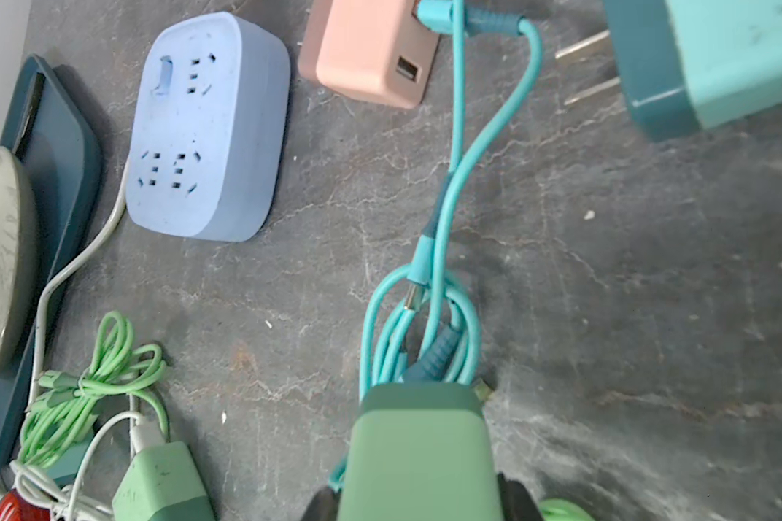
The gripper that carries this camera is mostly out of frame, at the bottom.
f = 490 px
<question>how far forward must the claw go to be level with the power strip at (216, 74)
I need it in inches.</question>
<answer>6.2 in</answer>
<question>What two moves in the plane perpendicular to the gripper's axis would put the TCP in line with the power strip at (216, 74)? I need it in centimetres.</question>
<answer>left: 9.1 cm, up: 4.8 cm</answer>
